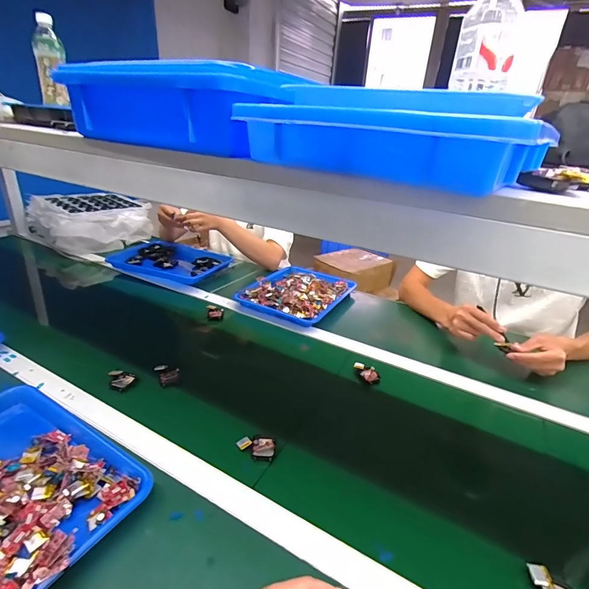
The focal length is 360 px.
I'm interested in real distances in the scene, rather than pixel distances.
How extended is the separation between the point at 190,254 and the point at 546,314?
104.3 cm

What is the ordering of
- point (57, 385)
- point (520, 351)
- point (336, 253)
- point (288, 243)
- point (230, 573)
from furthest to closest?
point (336, 253)
point (288, 243)
point (520, 351)
point (57, 385)
point (230, 573)

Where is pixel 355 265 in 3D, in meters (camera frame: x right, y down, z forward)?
(0.421, -0.199, 2.521)

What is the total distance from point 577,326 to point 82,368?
1462mm

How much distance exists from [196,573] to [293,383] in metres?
0.822

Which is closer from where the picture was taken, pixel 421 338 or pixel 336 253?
pixel 421 338

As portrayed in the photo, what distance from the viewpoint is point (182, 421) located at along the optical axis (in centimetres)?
57.9

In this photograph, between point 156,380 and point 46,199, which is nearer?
point 156,380

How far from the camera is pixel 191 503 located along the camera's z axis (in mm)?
459

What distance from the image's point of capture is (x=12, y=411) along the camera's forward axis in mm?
571

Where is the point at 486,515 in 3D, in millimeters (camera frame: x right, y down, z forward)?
(496, 571, 936)

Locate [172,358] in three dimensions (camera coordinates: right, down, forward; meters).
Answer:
(-0.497, 0.261, 1.474)

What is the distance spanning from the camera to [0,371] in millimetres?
668

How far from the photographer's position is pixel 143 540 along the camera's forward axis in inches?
16.31

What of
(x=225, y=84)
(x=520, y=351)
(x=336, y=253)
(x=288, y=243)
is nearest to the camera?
(x=225, y=84)

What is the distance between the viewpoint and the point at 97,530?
40.0 cm

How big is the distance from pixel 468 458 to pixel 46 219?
58.47 inches

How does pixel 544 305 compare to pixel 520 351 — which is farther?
pixel 544 305

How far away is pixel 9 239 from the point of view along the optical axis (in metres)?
1.460

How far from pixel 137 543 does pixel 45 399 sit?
0.314 metres

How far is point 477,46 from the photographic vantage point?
425mm

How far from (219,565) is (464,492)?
827mm

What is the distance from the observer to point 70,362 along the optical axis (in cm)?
112.3
